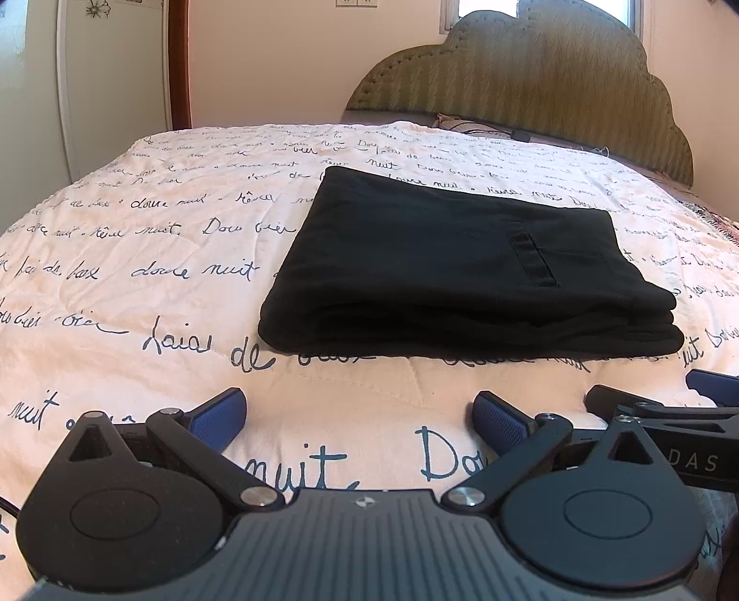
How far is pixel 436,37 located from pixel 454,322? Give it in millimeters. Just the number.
1542

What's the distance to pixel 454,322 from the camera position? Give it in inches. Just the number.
6

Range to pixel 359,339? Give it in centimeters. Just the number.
17

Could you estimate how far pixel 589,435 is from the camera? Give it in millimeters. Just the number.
83

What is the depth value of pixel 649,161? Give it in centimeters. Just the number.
139

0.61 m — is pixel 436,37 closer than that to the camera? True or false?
False

